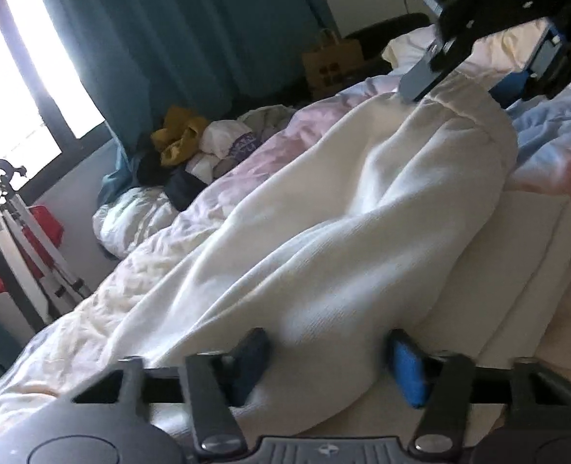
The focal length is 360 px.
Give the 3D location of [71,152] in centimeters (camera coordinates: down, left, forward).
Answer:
(-37.5, 100.1, 147.4)

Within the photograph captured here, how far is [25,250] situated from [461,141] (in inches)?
56.17

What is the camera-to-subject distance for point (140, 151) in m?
1.27

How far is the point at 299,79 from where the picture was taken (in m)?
1.85

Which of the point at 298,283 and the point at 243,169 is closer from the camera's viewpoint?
the point at 298,283

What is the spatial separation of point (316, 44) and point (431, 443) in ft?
6.27

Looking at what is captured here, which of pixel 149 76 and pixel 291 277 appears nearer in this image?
pixel 291 277

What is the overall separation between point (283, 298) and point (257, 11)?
195.6 centimetres

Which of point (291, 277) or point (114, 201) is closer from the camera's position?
point (291, 277)

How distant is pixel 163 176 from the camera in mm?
1212

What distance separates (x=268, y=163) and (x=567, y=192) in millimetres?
431

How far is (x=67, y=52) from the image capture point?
46.10 inches

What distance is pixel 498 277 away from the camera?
155 millimetres

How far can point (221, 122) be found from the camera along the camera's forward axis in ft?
3.88

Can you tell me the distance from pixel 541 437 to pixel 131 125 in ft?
5.04

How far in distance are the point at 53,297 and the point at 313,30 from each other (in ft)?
6.15

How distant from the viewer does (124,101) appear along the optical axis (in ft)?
4.38

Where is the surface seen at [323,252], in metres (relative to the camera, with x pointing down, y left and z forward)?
(0.008, -0.016, 0.152)

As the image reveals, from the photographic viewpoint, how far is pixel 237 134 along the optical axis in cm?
116.3

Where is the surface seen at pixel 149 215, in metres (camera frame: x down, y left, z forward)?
(-0.053, 0.422, 1.082)

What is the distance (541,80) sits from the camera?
0.626 feet

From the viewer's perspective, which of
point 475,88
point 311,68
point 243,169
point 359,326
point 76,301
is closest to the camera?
point 359,326

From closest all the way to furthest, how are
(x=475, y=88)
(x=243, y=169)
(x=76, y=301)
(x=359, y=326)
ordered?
(x=359, y=326) < (x=475, y=88) < (x=243, y=169) < (x=76, y=301)
